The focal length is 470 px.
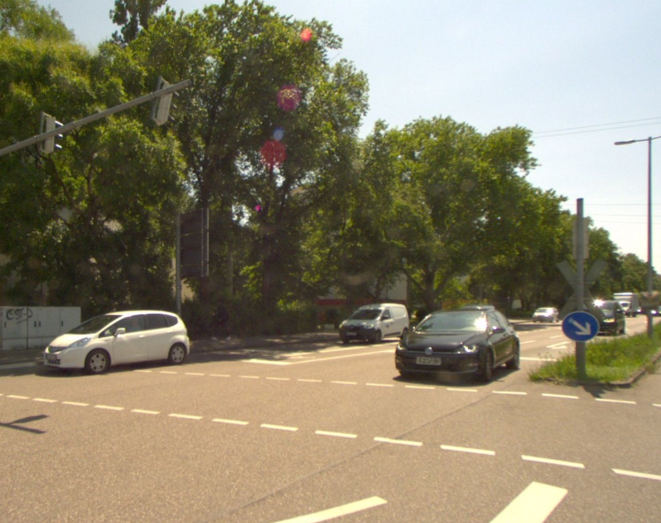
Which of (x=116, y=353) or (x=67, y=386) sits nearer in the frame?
(x=67, y=386)

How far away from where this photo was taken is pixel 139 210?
68.3ft

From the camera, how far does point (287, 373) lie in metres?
11.3

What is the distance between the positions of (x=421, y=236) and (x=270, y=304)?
14.9 metres

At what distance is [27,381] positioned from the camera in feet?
31.2

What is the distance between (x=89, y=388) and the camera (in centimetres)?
882

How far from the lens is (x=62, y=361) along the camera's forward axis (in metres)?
9.69

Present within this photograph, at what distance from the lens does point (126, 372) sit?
11270 millimetres

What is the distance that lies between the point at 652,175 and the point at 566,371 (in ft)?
56.7

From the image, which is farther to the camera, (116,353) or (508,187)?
(508,187)

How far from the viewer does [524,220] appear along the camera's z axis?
151 feet

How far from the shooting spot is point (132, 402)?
7.47 metres

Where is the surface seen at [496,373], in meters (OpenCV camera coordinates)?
(3.24, 2.32, 10.38)

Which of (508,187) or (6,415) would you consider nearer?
(6,415)

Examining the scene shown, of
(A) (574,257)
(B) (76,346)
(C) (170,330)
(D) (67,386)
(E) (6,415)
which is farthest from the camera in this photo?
(A) (574,257)

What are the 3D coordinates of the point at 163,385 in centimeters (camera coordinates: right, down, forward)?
(-359, 264, 940)

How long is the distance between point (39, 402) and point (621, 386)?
10564 millimetres

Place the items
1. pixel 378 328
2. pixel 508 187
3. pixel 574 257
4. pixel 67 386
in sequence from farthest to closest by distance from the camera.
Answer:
pixel 574 257 > pixel 508 187 > pixel 378 328 > pixel 67 386

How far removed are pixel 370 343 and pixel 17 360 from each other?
14735 millimetres

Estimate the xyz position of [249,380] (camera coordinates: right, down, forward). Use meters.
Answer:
(-1.83, 2.61, 10.07)

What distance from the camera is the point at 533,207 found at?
150 feet

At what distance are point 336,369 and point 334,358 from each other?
3111 millimetres

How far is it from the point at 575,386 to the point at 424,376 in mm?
2774
